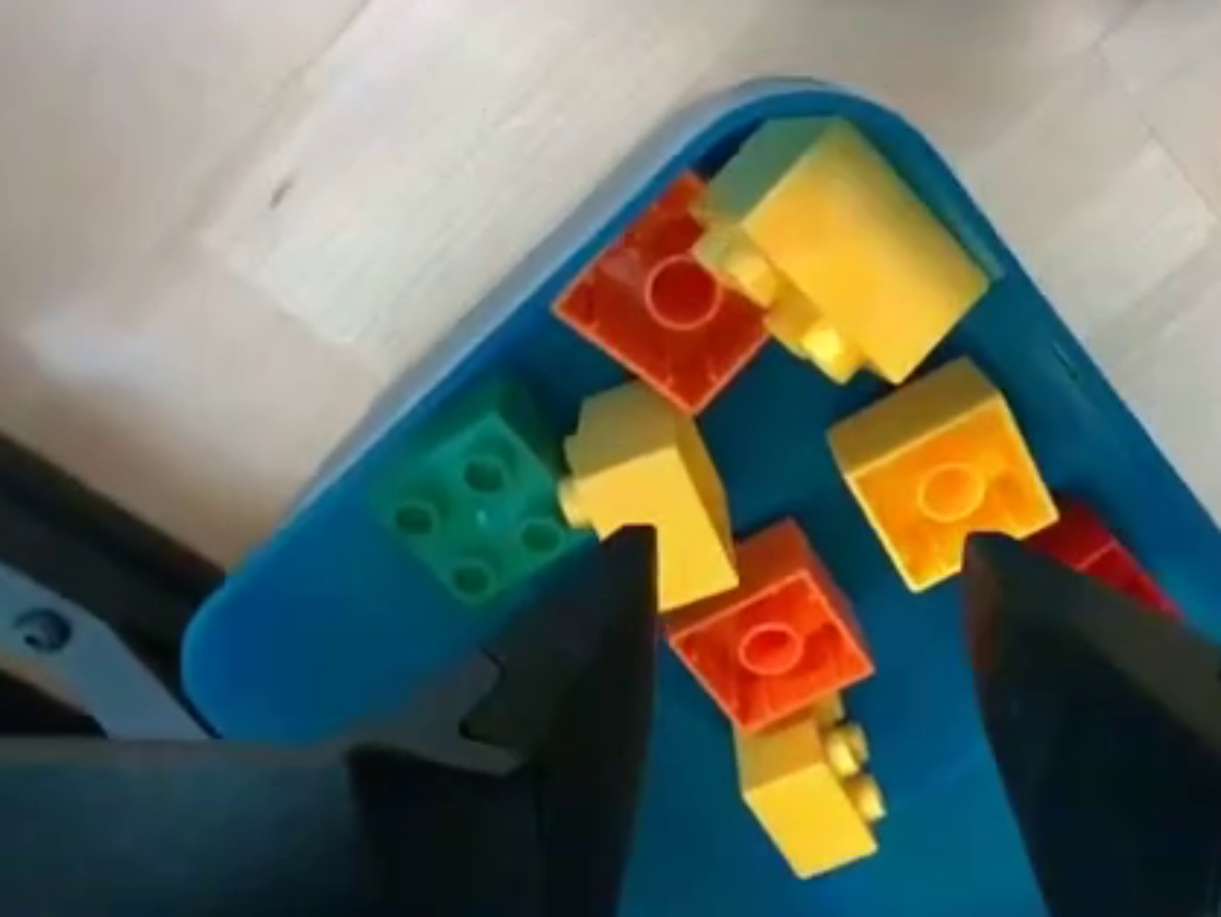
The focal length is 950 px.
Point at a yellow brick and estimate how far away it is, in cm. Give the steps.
Location: (644, 474)
Opposite edges: (606, 391), (677, 605)
Size in pixels = √((677 − 606)² + (605 − 391)²) = 225 px
True size ≈ 4.1 cm
Depth = focal length × true size ÷ size in pixels = 950 × 4.1 ÷ 225 = 17.3 cm
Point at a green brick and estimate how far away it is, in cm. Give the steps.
Location: (468, 489)
Opposite edges: (403, 544), (558, 445)
Size in pixels = √((558 − 403)² + (544 − 445)²) = 184 px
True size ≈ 3.4 cm
Depth = focal length × true size ÷ size in pixels = 950 × 3.4 ÷ 184 = 17.6 cm
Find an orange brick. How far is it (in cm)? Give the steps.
Location: (766, 638)
Opposite edges: (698, 678), (835, 589)
Size in pixels = √((835 − 698)² + (678 − 589)²) = 163 px
True size ≈ 3.4 cm
Depth = focal length × true size ÷ size in pixels = 950 × 3.4 ÷ 163 = 19.8 cm
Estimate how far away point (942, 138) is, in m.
0.172
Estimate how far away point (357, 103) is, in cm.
16.1
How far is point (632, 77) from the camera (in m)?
0.163
